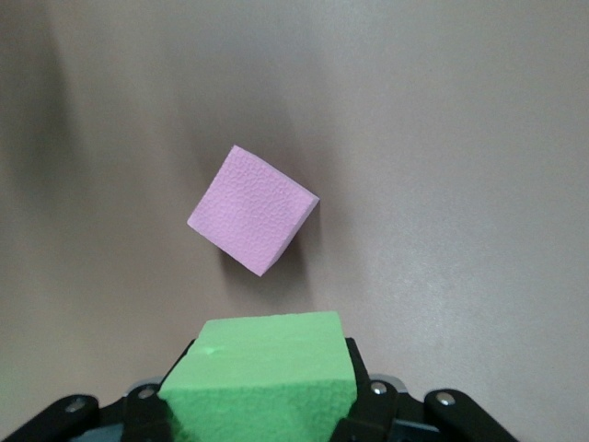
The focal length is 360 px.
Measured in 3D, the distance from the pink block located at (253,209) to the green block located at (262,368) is 12.2 centimetres.
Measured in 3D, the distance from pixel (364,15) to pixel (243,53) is 9.7 centimetres.
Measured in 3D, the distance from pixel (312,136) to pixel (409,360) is 19.0 centimetres.
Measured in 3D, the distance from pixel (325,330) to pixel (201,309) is 18.1 centimetres.
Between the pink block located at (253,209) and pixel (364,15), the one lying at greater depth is pixel (364,15).
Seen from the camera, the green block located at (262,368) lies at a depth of 11.6 centimetres.
